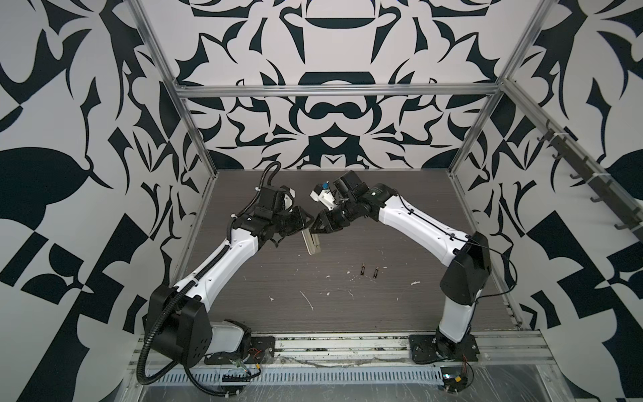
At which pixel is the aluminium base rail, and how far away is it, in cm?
(353, 352), 75.0 cm
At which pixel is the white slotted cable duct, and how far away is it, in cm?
(203, 378), 71.0 cm
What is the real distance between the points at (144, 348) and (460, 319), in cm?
60.7
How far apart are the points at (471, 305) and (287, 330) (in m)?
0.537
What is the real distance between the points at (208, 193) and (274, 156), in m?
0.359
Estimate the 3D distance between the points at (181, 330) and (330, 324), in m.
0.505
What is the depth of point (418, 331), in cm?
78.6
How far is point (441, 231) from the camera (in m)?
0.508
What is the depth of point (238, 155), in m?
1.211
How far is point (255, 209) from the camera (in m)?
0.640
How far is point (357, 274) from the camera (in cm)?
90.1
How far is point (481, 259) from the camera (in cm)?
49.1
